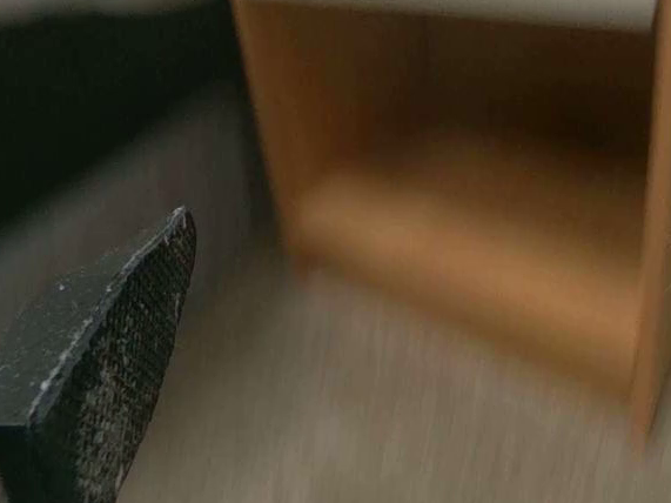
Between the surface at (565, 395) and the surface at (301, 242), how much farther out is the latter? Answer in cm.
About 16.8 centimeters
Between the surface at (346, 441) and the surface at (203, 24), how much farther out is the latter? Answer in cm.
About 8.0 centimeters
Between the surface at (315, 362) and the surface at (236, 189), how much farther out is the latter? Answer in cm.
About 11.6 centimeters
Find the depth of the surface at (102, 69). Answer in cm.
About 47.3 centimeters
